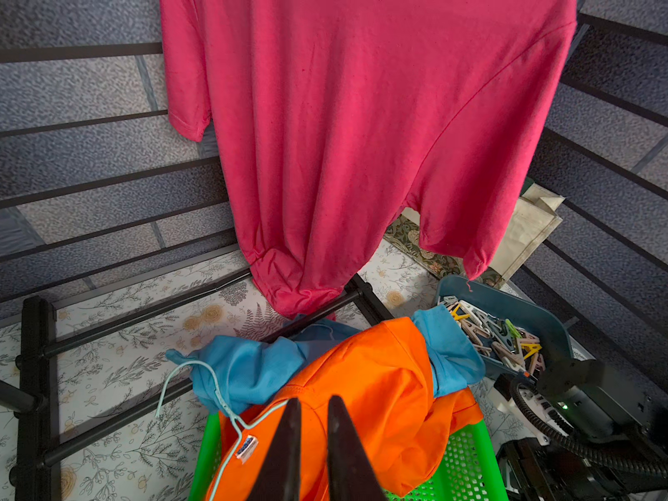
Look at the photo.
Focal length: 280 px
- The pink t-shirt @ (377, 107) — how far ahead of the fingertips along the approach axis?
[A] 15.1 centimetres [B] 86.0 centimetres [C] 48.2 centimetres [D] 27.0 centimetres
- D
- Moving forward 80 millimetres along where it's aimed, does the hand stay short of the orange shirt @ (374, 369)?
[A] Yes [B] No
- A
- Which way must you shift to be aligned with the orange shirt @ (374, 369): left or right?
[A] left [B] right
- B
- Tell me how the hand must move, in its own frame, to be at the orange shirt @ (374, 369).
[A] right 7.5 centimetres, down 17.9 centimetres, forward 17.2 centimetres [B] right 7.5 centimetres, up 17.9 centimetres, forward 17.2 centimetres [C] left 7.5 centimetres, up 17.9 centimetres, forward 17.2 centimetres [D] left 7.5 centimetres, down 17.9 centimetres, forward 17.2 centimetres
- A
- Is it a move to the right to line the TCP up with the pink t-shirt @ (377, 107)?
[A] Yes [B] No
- A
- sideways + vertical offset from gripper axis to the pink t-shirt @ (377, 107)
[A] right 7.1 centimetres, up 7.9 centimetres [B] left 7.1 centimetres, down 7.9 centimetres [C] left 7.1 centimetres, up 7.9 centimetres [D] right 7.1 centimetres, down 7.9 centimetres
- A
